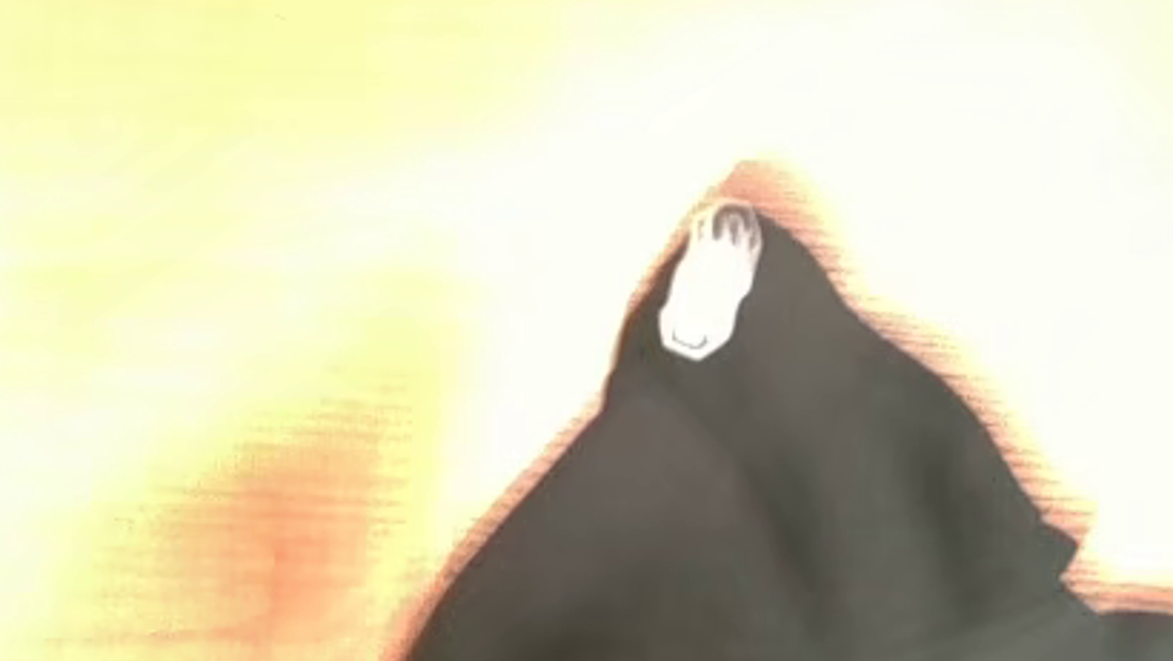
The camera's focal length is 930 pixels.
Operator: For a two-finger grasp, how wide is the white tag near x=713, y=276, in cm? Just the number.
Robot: 2.1
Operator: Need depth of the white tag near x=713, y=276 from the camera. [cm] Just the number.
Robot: 26.1
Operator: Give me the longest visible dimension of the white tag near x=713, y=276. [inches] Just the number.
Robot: 1.8
